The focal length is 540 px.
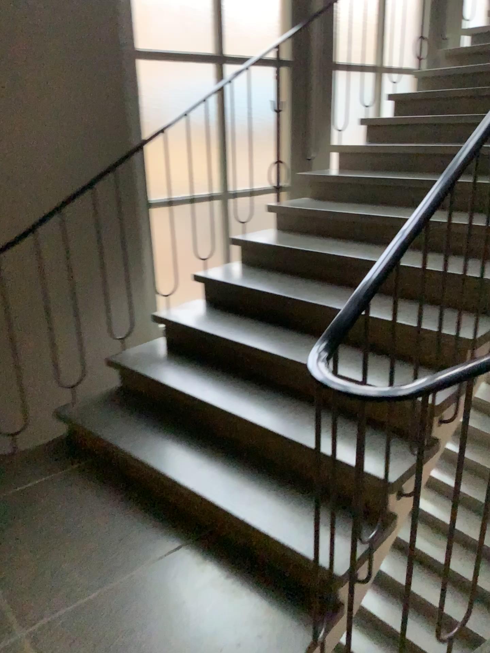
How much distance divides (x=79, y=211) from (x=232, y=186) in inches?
44.5

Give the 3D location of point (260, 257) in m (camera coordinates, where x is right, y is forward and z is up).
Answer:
(0.09, 3.12, 0.35)

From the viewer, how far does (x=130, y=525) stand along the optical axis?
204 cm

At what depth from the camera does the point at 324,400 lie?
4.70 ft

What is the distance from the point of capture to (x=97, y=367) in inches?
127

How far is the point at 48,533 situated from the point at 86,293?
1.40 m

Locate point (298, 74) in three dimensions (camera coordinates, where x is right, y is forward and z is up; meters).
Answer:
(0.39, 3.88, 1.75)

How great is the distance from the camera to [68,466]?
242 centimetres

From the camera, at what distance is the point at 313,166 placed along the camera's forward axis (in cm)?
373

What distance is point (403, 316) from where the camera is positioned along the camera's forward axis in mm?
2035

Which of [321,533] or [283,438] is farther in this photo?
[283,438]

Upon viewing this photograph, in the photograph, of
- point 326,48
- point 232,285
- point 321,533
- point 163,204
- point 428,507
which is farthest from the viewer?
point 326,48

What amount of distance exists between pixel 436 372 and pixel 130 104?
2.22 meters

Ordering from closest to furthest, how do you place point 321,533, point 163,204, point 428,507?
1. point 428,507
2. point 321,533
3. point 163,204

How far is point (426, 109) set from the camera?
3.74 metres

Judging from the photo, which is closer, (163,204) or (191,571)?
(191,571)

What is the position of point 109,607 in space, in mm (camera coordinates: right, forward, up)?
(-415, 1681, -889)

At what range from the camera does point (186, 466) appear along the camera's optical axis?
2141mm

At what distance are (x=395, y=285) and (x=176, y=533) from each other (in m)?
1.28

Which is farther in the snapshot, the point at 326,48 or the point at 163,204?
the point at 326,48

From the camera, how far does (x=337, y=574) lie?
62.4 inches

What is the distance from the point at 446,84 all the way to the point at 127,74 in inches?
97.4

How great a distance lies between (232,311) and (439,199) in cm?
162
